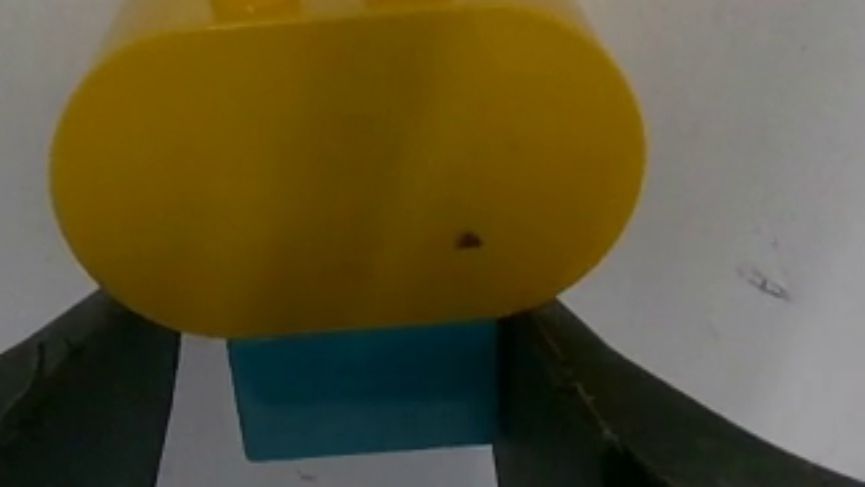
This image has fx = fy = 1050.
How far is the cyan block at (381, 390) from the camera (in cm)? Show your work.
Real size ≈ 3.1 cm
Endpoints: (238, 401), (495, 382)
Size in pixels = √((495 - 238)² + (401 - 382)²) = 258 px
Depth = focal length · real size / size in pixels = 1050 · 3.1 / 258 = 12.6 cm
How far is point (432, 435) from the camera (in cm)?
12.9
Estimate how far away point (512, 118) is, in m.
0.094
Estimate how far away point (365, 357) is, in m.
0.123
